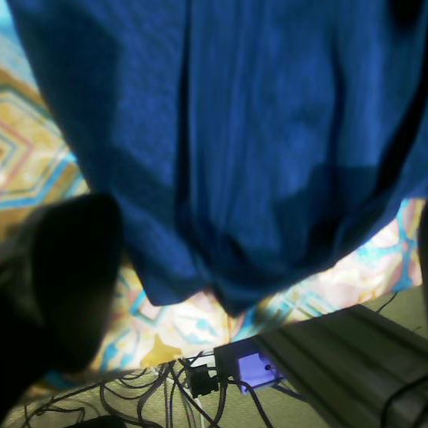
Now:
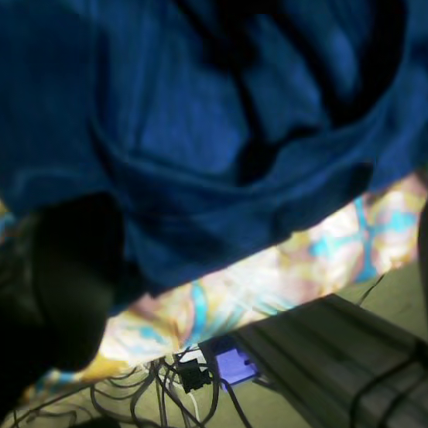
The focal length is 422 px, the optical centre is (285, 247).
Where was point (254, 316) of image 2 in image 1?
[298, 316]
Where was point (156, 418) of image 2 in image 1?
[162, 421]
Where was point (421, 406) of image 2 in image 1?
out of view
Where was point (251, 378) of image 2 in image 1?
[271, 383]
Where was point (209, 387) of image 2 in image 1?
[216, 394]
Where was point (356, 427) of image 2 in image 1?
out of view
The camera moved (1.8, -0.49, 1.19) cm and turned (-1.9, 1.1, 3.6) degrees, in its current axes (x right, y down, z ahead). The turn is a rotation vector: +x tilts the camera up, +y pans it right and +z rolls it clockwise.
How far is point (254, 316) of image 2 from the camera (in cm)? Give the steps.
Match in image 1: (298, 316)
Lens distortion: small
With the camera's turn undone = (298, 316) rotated by (1.9, -1.1, -3.6) degrees = (294, 301)
Disparity in x = 294 - 254 = 40 px
Pixels from centre = 294 - 285 = 9 px
Depth = (focal length * move right - pixels from centre * move ahead) / disparity = (422 * 1.8 - 9 * 1.19) / 40 = (759.6 - 10.71) / 40 = 748.89 / 40 = 18.7 cm
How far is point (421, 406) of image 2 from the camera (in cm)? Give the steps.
Match in image 1: out of view, so can't triangulate
Estimated depth: about 18.7 cm
